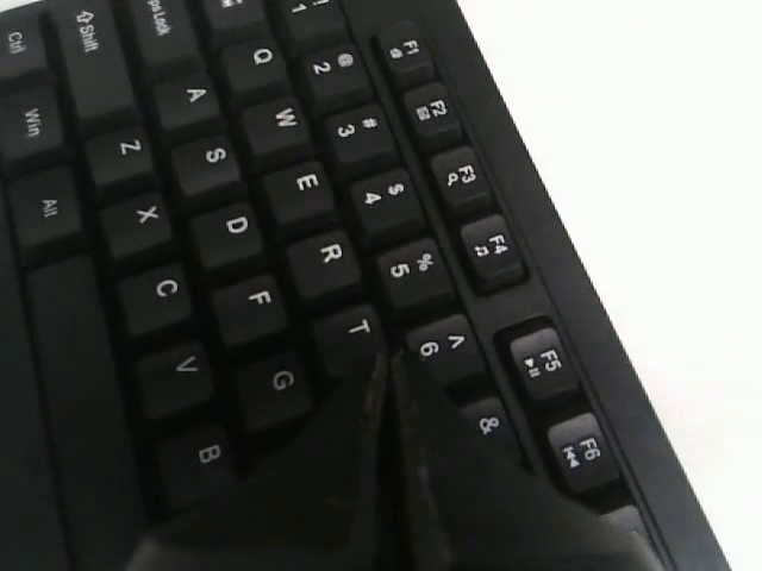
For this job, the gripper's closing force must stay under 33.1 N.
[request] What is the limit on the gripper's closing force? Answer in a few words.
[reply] Under 33.1 N
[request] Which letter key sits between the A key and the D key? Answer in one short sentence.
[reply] The S key sits between the A key and the D key.
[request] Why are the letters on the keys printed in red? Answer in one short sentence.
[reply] The letters on the keys are not red; they are printed in a white or pale grey colour.
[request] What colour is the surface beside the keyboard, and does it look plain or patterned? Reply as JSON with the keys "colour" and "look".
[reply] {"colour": "white", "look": "plain"}
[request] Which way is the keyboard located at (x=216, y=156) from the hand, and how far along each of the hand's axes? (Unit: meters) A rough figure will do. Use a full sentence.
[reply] My fingers reach the keyboard located at (x=216, y=156) once I move 0.04 metres to the left, 0.05 metres up and 0.04 metres forward.
